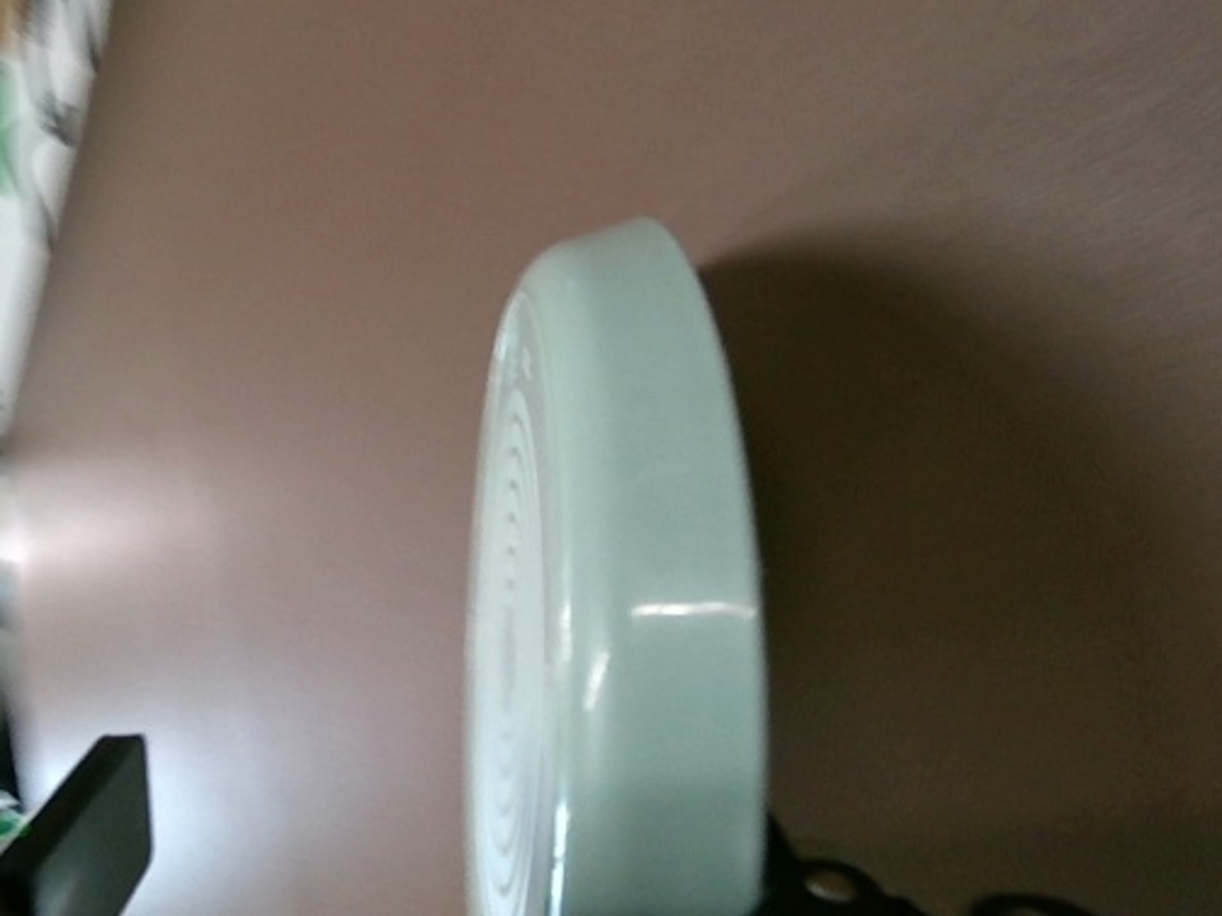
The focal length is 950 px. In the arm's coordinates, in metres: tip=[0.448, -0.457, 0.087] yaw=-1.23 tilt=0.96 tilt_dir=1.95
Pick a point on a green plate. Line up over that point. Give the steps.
Green plate: pixel (625, 535)
Where the gripper would land: (512, 723)
Error right in the image ≈ 0.054 m
Error up in the image ≈ 0.051 m
Image right, in the arm's axes = (cos(yaw), sin(yaw)) = (cos(-1.23), sin(-1.23)) = (0.334, -0.942)
Image up, in the arm's axes = (-sin(yaw), cos(yaw)) = (0.942, 0.334)
Move = error right * image right + error up * image up = 0.054 * (0.334, -0.942) + 0.051 * (0.942, 0.334) = (0.066, -0.034) m
New position = tip + move = (0.448, -0.457) + (0.066, -0.034) = (0.514, -0.491) m
Length of the move = sqrt(0.066^2 + (-0.034)^2) = 0.074 m
Lined up already (within 0.02 m)? 0.074 >= 0.02, so no
